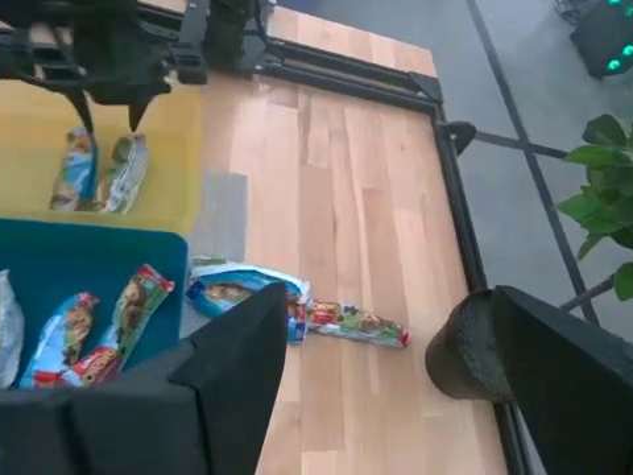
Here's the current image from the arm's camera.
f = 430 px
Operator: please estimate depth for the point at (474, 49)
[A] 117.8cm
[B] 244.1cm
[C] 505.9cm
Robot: B
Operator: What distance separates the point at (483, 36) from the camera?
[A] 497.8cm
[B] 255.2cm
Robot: B
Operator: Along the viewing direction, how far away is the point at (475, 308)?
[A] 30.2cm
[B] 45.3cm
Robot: B
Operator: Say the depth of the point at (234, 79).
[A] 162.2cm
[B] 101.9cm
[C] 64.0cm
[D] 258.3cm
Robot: C
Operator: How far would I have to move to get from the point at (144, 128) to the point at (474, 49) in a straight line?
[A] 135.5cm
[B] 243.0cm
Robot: B
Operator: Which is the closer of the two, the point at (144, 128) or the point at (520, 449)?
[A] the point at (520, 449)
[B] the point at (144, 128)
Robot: A
